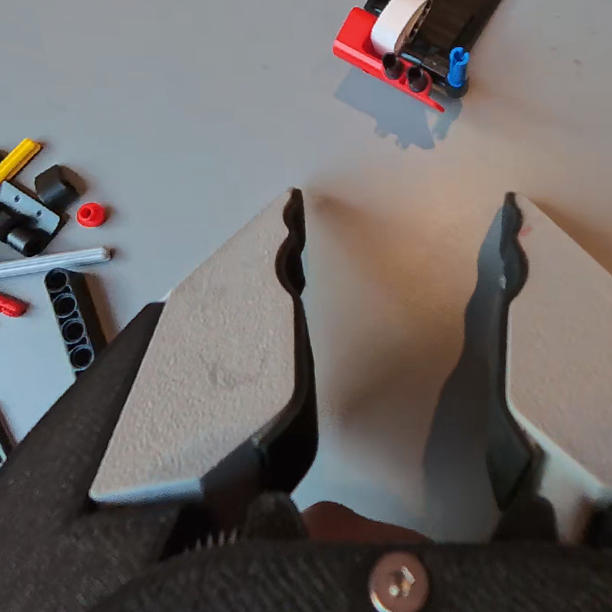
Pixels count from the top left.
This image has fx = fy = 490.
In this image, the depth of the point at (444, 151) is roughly 15 cm.
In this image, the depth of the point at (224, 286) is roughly 10 cm.
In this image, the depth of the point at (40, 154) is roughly 18 cm.
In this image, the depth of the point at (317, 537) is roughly 15 cm.
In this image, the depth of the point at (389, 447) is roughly 15 cm.
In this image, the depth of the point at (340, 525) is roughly 15 cm.
